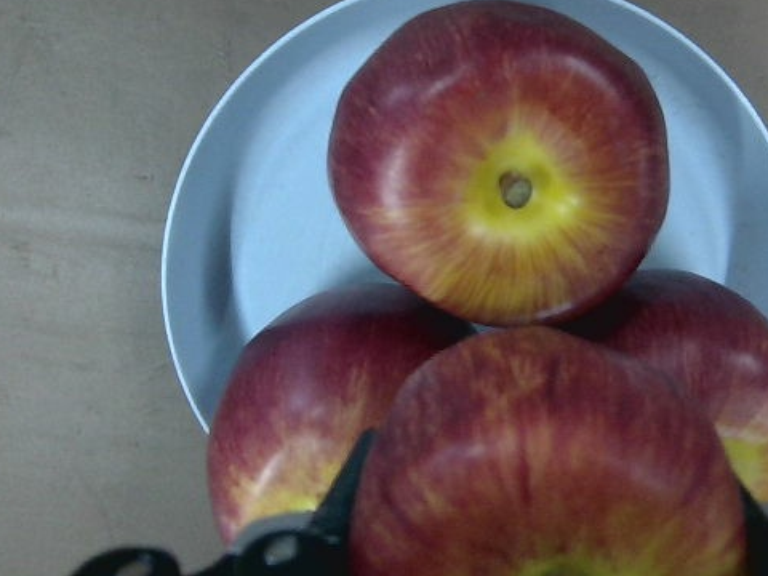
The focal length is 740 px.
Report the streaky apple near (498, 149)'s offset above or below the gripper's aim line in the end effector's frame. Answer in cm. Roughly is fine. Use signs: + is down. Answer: -7
